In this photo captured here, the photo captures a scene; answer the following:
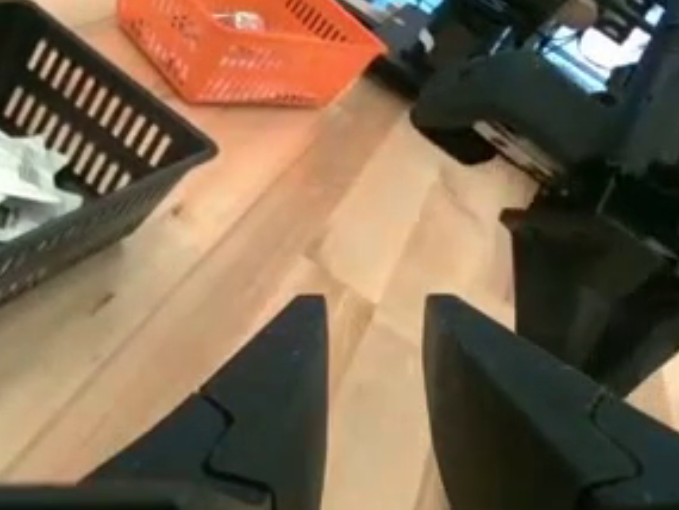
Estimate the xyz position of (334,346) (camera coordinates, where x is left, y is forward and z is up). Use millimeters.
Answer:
(3, 349, -41)

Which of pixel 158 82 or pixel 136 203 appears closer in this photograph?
pixel 136 203

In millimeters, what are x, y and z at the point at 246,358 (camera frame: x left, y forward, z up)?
(10, 84, -11)

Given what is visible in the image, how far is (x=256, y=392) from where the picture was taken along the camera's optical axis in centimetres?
7.6

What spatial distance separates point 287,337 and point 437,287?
0.349m

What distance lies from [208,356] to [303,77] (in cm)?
23.6

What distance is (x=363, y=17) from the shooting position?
0.720 metres

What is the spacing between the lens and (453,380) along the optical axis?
0.300ft

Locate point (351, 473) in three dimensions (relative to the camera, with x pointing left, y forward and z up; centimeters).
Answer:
(-0.4, 30.0, -8.3)

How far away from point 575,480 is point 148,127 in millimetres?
279

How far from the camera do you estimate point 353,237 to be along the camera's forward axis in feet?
1.400

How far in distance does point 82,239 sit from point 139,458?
21.6 cm

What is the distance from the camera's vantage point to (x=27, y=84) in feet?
1.065

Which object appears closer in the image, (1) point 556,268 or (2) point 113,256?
(1) point 556,268

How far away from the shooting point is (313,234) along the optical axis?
1.341 ft

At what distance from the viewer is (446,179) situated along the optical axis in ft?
1.825

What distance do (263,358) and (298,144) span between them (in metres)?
0.404

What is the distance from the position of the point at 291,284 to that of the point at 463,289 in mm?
123

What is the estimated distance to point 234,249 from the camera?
36.4 centimetres

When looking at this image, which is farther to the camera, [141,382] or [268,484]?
[141,382]

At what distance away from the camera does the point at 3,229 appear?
0.279 meters

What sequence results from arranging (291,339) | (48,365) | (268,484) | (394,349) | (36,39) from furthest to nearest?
(394,349)
(36,39)
(48,365)
(291,339)
(268,484)

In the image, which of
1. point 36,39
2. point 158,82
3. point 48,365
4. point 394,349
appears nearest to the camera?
point 48,365
